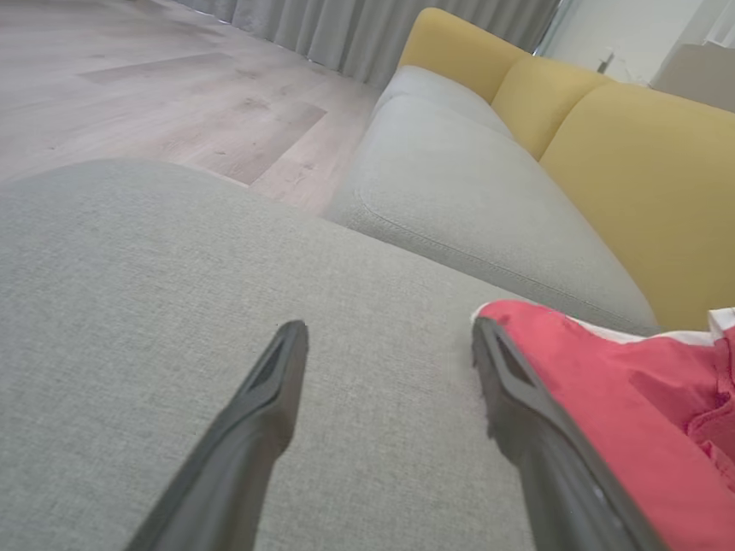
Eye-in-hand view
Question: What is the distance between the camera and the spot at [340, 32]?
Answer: That's 3.378 metres.

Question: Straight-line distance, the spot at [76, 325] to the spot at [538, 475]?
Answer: They're about 0.230 metres apart.

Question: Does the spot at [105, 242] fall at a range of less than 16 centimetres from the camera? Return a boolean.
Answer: False

